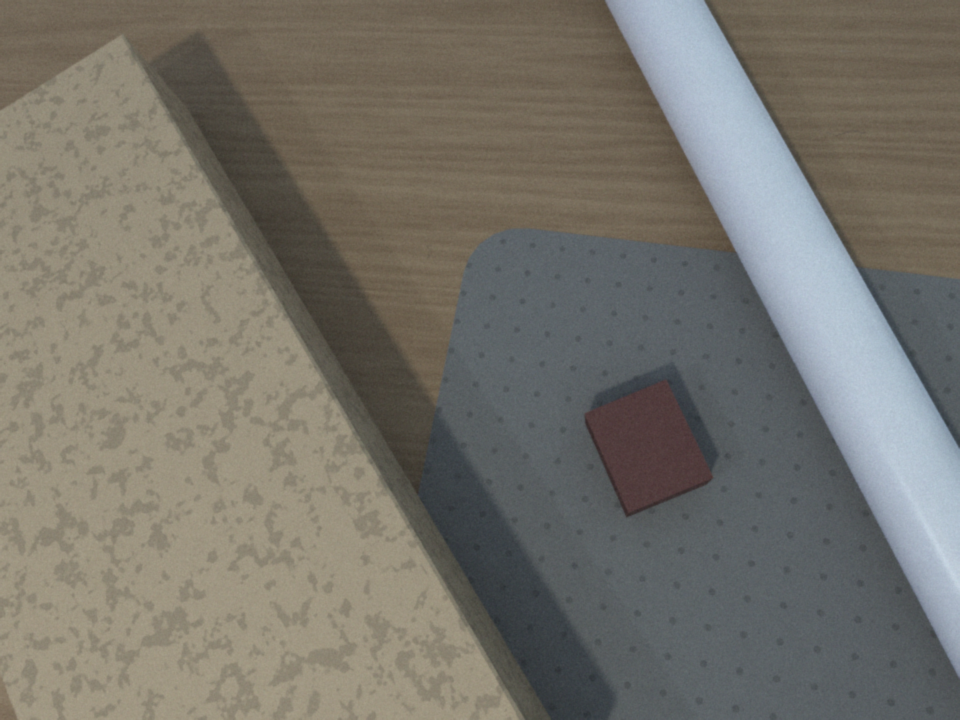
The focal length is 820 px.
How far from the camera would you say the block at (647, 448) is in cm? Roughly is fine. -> 22
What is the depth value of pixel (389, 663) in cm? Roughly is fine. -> 19
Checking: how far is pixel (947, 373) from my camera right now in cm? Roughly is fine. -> 23
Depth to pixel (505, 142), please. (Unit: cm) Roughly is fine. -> 26
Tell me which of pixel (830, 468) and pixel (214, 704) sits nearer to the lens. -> pixel (214, 704)
